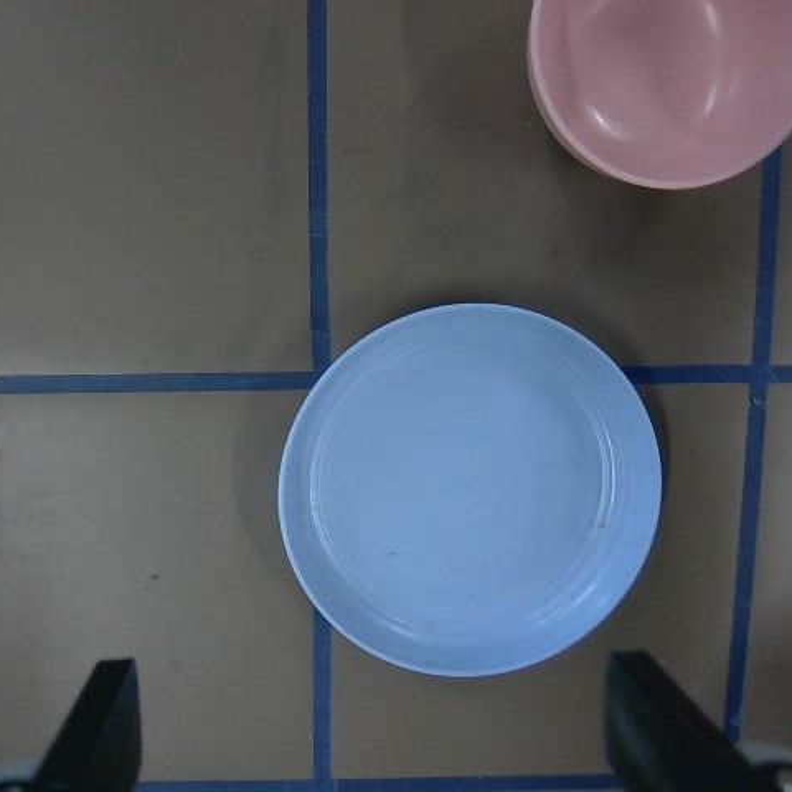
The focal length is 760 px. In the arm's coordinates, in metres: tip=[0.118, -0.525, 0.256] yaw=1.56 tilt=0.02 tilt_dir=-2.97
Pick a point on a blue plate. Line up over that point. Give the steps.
Blue plate: pixel (469, 487)
Spot straight below the gripper: (336, 467)
Gap right in the image ≈ 0.073 m
Gap up in the image ≈ -0.014 m
Image right, in the arm's axes = (cos(yaw), sin(yaw)) = (cos(1.56), sin(1.56)) = (0.011, 1.000)
Image up, in the arm's axes = (-sin(yaw), cos(yaw)) = (-1.000, 0.011)
Move = gap right × image right + gap up × image up = 0.073 × (0.011, 1.000) + (-0.014) × (-1.000, 0.011) = (0.015, 0.073) m
New position = tip + move = (0.118, -0.525) + (0.015, 0.073) = (0.133, -0.452) m
Length of the move = √(0.015² + 0.073²) = 0.075 m
Lined up before the move (within 0.02 m)? 0.075 ≥ 0.02, so no
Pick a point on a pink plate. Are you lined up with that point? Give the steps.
Pink plate: pixel (672, 94)
Spot straight below the gripper: (336, 467)
Gap right in the image ≈ 0.175 m
Gap up in the image ≈ 0.192 m
Image right, in the arm's axes = (cos(yaw), sin(yaw)) = (cos(1.56), sin(1.56)) = (0.011, 1.000)
Image up, in the arm's axes = (-sin(yaw), cos(yaw)) = (-1.000, 0.011)
Move = gap right × image right + gap up × image up = 0.175 × (0.011, 1.000) + 0.192 × (-1.000, 0.011) = (-0.190, 0.177) m
New position = tip + move = (0.118, -0.525) + (-0.190, 0.177) = (-0.072, -0.348) m
Length of the move = √((-0.190)² + 0.177²) = 0.260 m
Lined up (within 0.02 m)? 0.260 ≥ 0.02, so no
